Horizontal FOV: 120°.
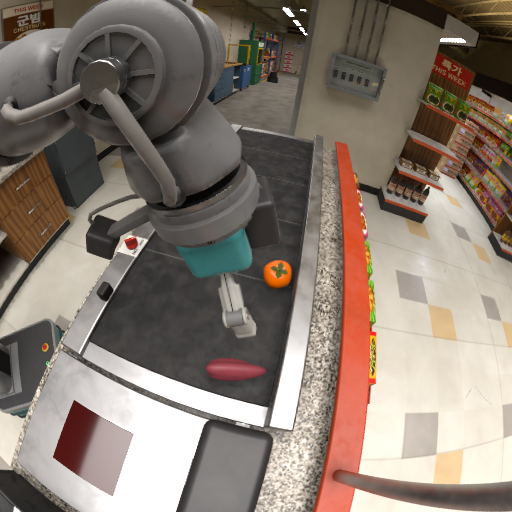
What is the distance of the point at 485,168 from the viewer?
9.710 ft

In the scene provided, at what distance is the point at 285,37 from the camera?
928.1cm

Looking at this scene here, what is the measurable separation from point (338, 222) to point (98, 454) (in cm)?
98.7

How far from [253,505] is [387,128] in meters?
2.844

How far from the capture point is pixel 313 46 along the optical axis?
1650mm

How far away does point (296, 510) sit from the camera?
11.52 inches

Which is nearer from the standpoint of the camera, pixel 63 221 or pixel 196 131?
pixel 196 131

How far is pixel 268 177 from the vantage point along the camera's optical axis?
956 mm

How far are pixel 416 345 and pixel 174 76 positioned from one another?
197.4 cm

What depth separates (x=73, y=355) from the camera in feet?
1.413

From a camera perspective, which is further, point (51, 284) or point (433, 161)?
point (433, 161)

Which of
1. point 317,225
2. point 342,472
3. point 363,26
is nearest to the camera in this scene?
point 342,472

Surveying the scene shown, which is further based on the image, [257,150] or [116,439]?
[257,150]

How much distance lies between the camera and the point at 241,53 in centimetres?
575.1

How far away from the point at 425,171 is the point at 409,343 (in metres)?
1.817

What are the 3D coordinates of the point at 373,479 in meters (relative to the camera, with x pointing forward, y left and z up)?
(0.209, -0.163, -0.310)

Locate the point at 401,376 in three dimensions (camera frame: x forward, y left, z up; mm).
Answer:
(1294, -973, -806)

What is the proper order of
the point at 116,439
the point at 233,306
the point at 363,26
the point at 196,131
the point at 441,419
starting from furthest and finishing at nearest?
the point at 363,26, the point at 441,419, the point at 116,439, the point at 233,306, the point at 196,131

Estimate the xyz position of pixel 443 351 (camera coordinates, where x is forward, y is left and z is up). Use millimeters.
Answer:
(1410, -1464, -746)

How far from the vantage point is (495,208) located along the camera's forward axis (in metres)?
2.671

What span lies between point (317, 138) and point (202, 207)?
132.4cm

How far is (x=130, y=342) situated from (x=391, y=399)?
1.523 meters

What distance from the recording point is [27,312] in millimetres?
1253
